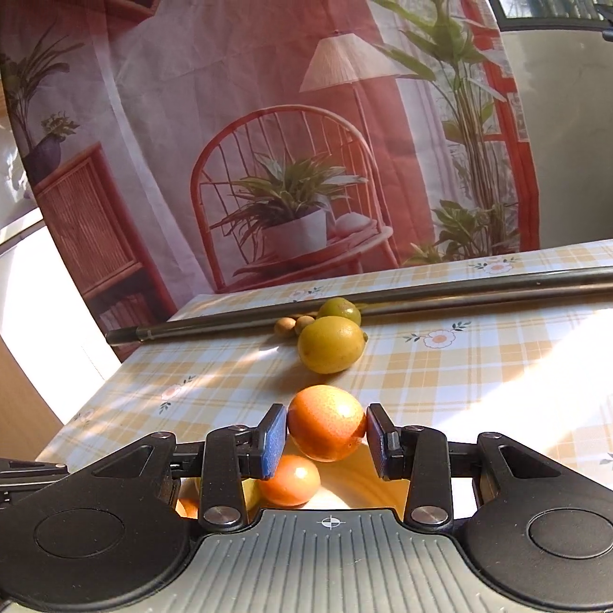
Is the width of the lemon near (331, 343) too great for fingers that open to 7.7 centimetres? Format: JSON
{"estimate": false}
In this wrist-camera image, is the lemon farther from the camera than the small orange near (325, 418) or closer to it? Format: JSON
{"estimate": "farther"}
